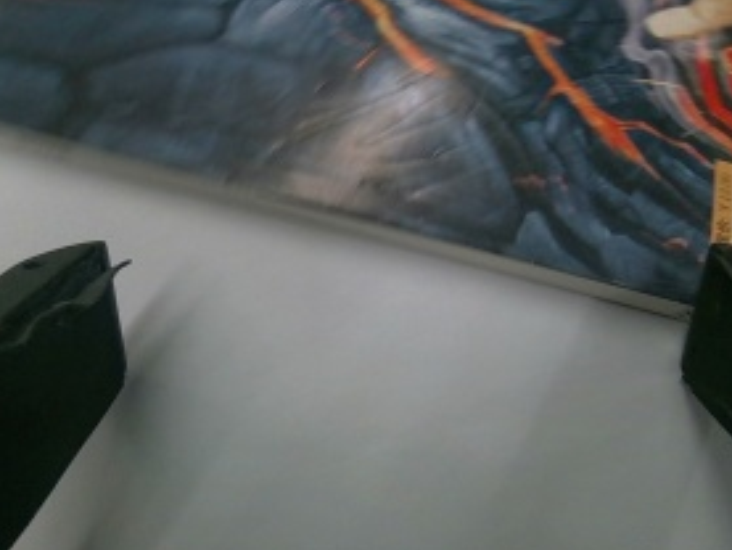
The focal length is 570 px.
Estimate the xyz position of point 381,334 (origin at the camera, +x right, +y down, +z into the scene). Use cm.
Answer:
(0.3, 1.0, 10.2)

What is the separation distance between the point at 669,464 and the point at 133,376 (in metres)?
0.090

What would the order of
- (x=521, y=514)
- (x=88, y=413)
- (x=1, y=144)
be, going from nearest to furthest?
(x=88, y=413), (x=521, y=514), (x=1, y=144)

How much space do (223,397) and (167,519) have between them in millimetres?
20

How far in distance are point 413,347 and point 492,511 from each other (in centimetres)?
2.9

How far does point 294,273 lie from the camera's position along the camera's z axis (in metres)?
0.106

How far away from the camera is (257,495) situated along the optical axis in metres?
0.091

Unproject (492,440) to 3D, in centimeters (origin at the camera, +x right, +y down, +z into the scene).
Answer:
(2.1, 2.7, 9.4)

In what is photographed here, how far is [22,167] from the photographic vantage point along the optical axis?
116mm

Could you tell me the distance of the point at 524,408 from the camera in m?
0.097

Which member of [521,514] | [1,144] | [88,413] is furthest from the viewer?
[1,144]

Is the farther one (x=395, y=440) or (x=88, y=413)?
(x=395, y=440)

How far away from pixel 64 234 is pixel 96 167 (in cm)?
1.5

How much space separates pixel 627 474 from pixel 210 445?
6.8 centimetres

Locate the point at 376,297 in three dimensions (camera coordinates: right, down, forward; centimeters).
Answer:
(0.2, 0.4, 10.4)

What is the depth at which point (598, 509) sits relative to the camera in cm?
9.0

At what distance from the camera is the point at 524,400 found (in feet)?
0.319

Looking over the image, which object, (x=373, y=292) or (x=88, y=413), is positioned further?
(x=373, y=292)

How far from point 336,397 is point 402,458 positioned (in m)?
0.015

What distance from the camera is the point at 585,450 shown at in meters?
0.094

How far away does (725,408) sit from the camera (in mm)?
65

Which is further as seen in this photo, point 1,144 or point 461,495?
point 1,144

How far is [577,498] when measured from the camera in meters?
0.090
